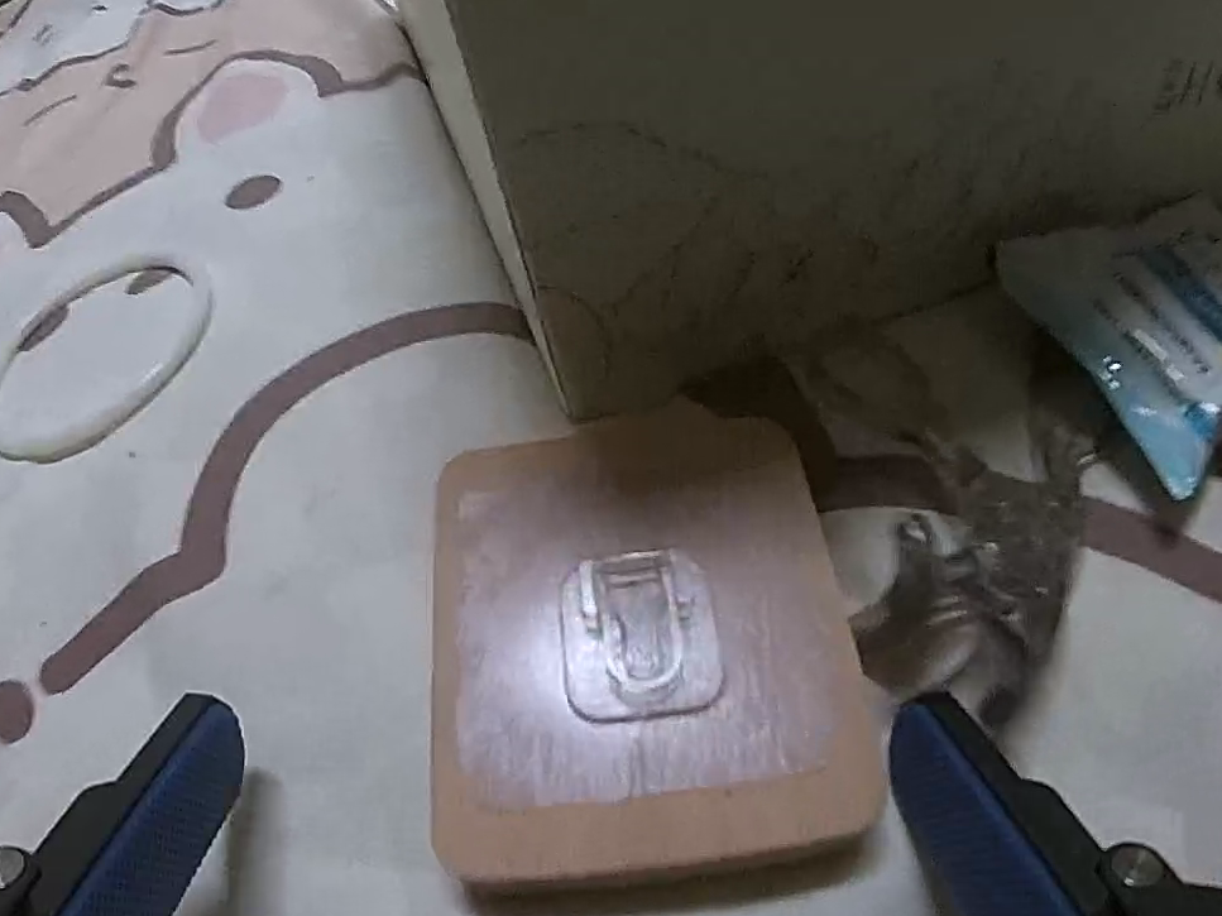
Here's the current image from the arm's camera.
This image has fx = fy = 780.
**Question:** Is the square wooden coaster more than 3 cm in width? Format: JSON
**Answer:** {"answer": true}

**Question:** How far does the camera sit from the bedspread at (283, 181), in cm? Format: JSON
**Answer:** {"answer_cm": 23.3}

